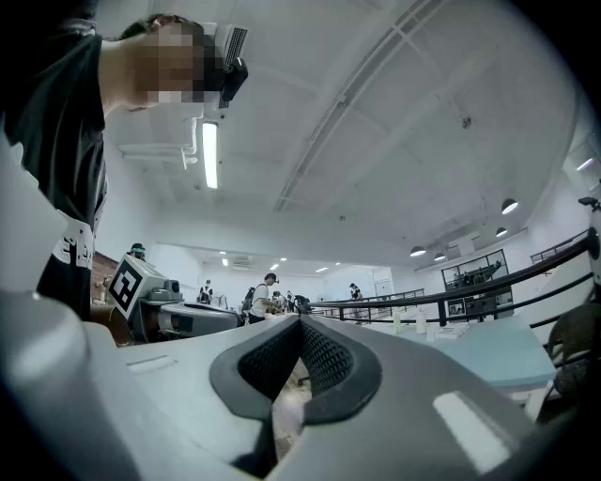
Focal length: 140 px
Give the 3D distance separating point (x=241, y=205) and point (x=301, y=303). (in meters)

3.02

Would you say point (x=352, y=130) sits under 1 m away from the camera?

No

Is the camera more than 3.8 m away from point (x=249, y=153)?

No

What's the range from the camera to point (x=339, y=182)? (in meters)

3.20

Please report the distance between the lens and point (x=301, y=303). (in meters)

1.69

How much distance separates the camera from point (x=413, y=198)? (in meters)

3.49

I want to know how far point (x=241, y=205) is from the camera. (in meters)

3.55

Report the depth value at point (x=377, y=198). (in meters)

3.64

